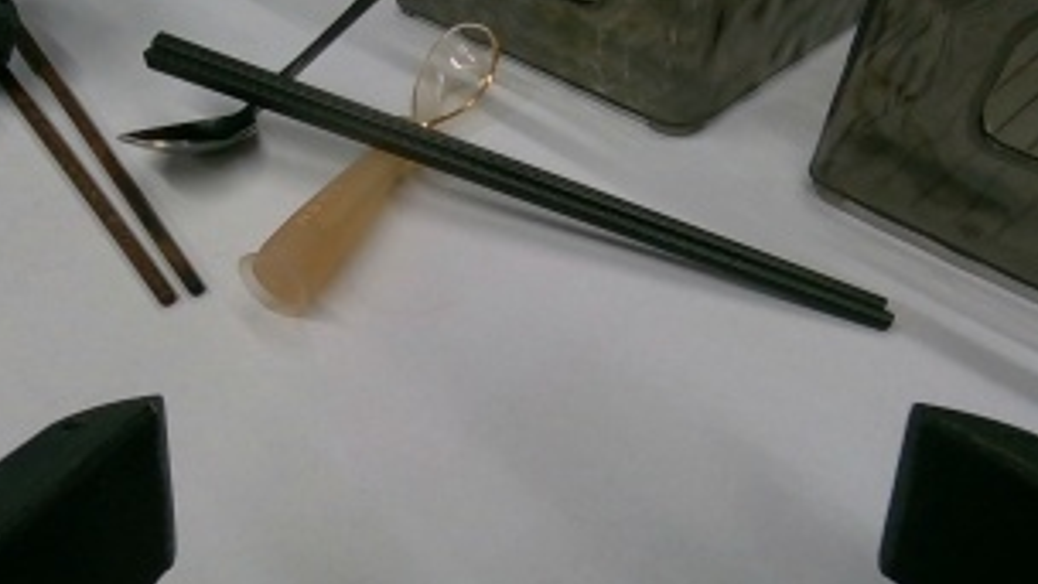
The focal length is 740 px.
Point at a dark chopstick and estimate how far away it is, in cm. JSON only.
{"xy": [182, 59], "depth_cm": 23.8}
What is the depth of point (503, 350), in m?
0.18
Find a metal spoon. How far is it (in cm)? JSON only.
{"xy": [206, 134], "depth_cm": 24.1}
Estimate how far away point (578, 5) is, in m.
0.23
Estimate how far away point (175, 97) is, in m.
0.28
